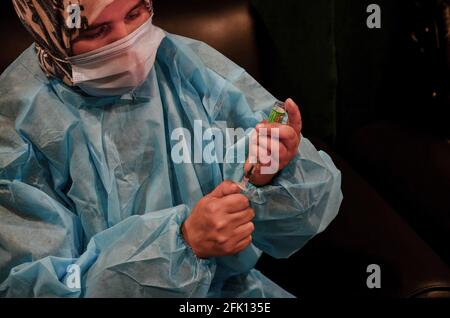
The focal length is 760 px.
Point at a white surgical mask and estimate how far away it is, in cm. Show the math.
Location: (118, 63)
Endpoints: (76, 85), (164, 36)
Size in pixels = √((164 - 76)² + (85 - 36)²) = 101 px
Actual size ≈ 14.5 cm
Distance = focal length · actual size / size in pixels = 760 · 14.5 / 101 = 109.1 cm
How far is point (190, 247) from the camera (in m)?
1.071
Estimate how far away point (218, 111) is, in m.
1.193
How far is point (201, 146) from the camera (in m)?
1.183
